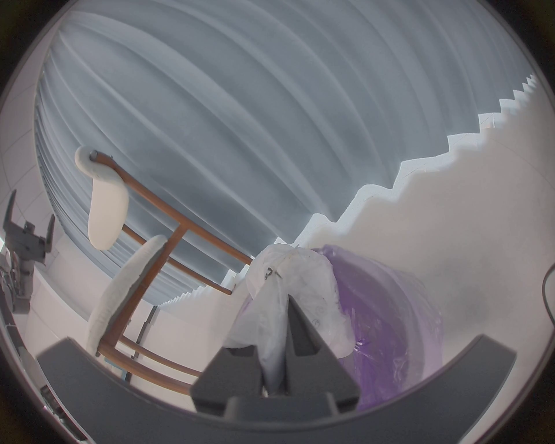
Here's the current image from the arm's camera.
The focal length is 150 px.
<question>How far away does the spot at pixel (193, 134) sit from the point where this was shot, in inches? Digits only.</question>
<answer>14.3</answer>
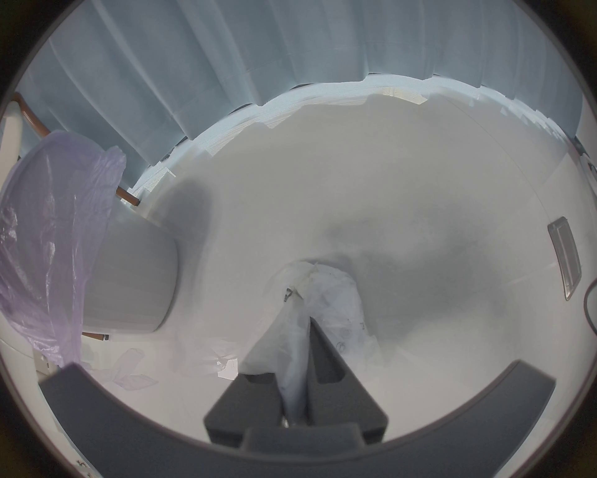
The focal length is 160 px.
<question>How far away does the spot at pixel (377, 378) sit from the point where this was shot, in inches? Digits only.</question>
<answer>3.5</answer>
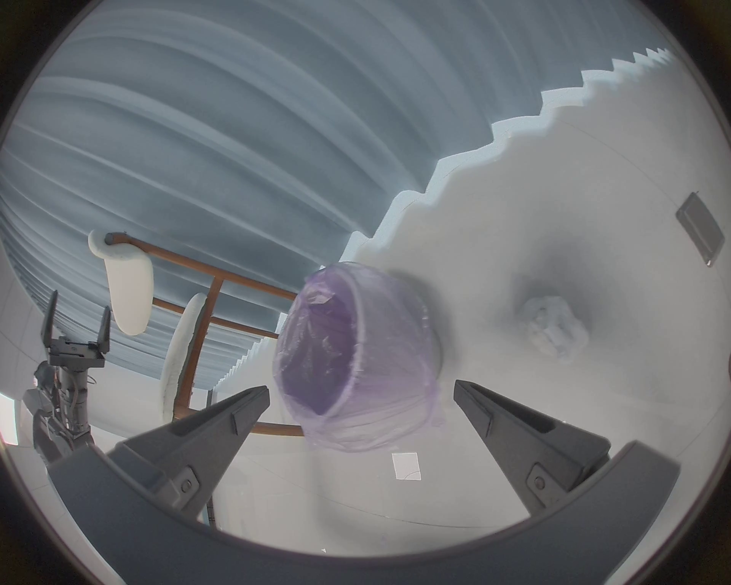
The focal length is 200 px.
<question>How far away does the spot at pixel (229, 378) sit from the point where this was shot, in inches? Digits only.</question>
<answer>65.8</answer>
